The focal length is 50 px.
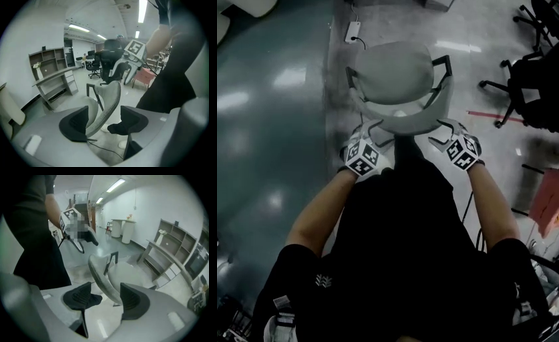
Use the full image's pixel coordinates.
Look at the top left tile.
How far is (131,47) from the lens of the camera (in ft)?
0.578

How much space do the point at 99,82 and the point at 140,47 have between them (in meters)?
1.778

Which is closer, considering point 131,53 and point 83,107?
point 83,107

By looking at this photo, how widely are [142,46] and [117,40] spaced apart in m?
0.843

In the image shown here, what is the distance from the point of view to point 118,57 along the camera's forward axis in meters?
0.842

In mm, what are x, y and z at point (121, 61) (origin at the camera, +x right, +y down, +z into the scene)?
(84, -107, 229)

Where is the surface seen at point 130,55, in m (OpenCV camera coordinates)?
(0.116, -0.126, 0.193)

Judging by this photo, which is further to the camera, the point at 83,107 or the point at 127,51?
the point at 127,51

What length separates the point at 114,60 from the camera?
2.967ft

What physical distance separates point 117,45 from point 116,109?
123.8cm

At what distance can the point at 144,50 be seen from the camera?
145 millimetres

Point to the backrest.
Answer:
[106, 106]

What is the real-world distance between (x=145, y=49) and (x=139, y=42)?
1.70 inches

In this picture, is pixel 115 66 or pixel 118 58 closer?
pixel 115 66

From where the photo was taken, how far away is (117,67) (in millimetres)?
238

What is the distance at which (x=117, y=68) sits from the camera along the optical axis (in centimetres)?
23.8

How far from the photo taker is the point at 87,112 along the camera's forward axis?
0.256 ft

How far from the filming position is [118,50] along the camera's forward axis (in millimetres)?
777
